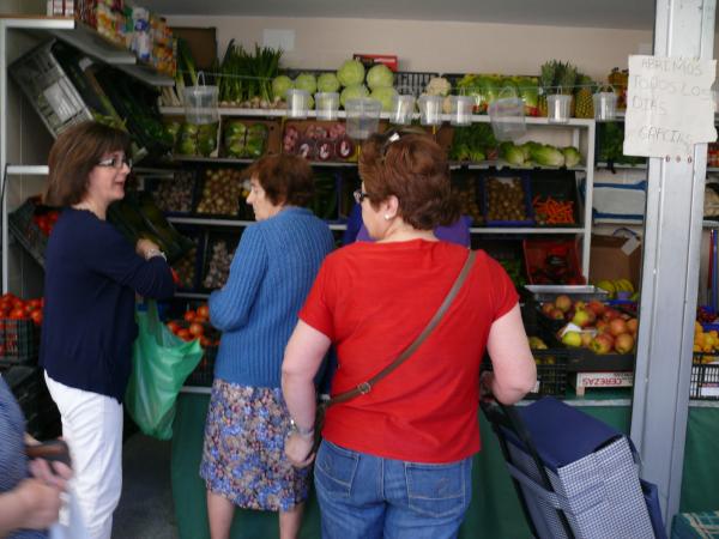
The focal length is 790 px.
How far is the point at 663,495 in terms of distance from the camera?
3119 millimetres

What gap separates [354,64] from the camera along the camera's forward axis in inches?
243

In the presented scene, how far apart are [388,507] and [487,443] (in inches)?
49.7

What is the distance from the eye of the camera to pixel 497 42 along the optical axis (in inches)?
269

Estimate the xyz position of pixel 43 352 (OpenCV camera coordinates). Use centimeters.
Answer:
(-112, 29, 279)

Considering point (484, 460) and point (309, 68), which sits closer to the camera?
point (484, 460)

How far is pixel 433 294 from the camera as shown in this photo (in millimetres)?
1905

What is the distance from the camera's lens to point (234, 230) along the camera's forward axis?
6.16 metres

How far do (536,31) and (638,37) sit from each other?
93cm

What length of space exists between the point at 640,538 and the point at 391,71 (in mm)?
4813

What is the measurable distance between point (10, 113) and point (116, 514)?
205 cm

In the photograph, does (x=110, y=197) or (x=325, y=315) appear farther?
(x=110, y=197)

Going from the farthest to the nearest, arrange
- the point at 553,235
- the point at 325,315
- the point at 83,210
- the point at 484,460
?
the point at 553,235
the point at 484,460
the point at 83,210
the point at 325,315

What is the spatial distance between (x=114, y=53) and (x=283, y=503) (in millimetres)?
2811

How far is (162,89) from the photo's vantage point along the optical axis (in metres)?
5.84

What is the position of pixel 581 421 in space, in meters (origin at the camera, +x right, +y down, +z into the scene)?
(0.64, 0.44, 2.27)

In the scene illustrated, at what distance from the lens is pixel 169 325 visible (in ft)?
11.7

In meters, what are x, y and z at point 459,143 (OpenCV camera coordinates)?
(0.77, -0.97, 6.08)

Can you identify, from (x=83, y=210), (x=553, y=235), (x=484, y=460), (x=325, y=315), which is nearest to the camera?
(x=325, y=315)

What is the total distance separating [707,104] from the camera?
293cm

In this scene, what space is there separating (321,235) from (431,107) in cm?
236

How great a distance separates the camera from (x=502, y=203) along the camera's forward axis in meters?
6.18
